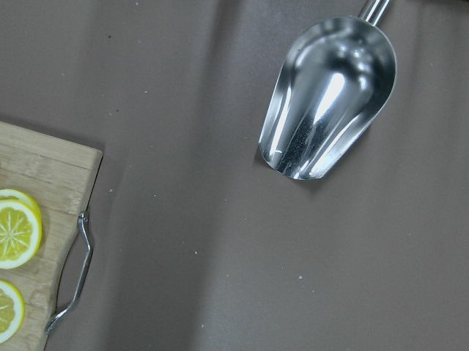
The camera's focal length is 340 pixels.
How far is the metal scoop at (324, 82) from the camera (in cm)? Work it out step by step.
Actual size ≈ 9.4 cm
Edge pixels: (283, 66), (382, 106)
Size in the image = √((382 − 283)² + (106 − 66)²) = 107 px
Distance = focal length × actual size / size in the image = 340 × 9.4 / 107 = 29.9 cm
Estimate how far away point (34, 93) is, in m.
0.340
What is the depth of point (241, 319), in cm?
32.5
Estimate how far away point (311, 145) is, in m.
0.310
